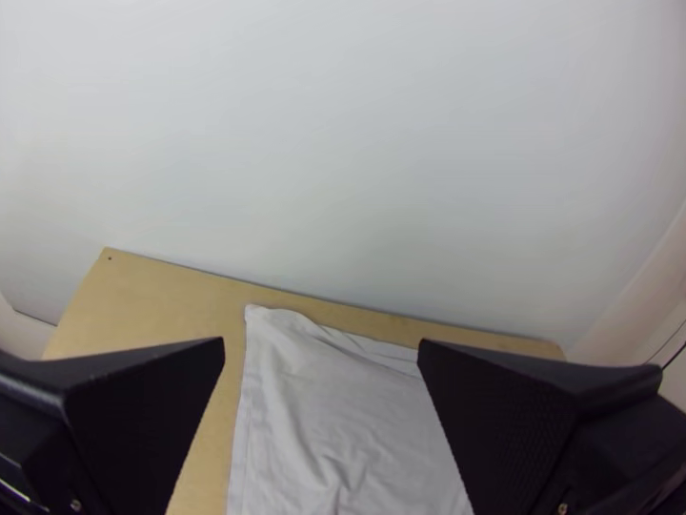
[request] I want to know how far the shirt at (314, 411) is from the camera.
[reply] That's 442 mm.
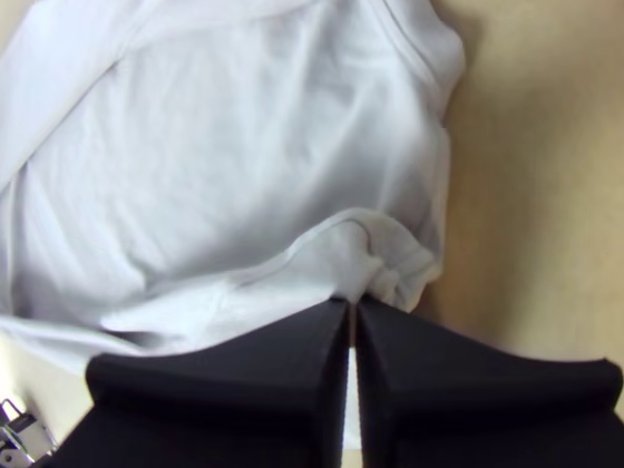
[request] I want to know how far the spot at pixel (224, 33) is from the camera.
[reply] That's 171 mm.
